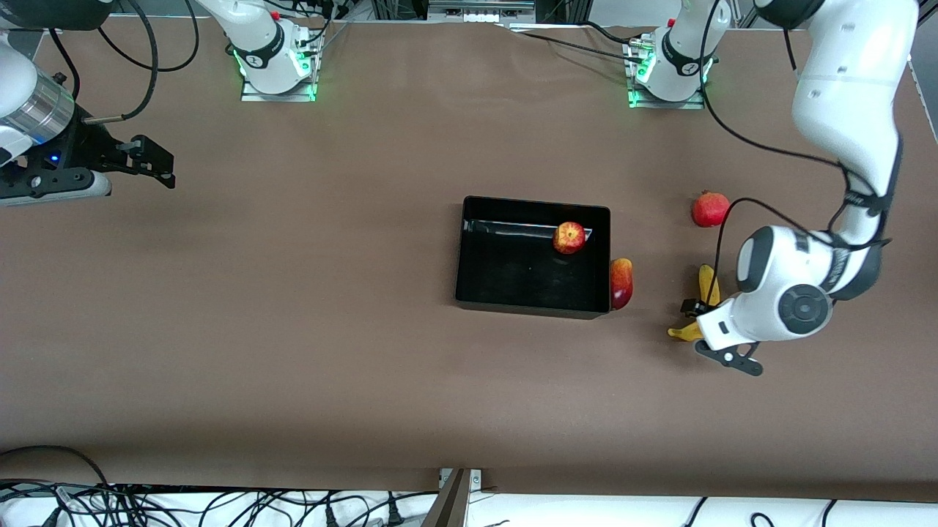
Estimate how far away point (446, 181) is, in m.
1.184
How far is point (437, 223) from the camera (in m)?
1.147
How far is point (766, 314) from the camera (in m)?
0.688
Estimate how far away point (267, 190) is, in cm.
117.4
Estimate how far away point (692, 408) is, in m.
1.010
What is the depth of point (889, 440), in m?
0.991
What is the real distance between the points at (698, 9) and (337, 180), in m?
0.890
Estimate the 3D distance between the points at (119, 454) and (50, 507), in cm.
15.5
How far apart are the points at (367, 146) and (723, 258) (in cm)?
90.1
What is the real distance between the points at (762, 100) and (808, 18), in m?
0.668
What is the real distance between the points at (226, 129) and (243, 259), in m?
0.367
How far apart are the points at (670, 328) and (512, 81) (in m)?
0.733
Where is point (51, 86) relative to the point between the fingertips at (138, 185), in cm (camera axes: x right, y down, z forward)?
4.2, -7.4, -19.5
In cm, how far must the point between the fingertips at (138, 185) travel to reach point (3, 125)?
22.2
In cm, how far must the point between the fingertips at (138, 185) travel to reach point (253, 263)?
42.5
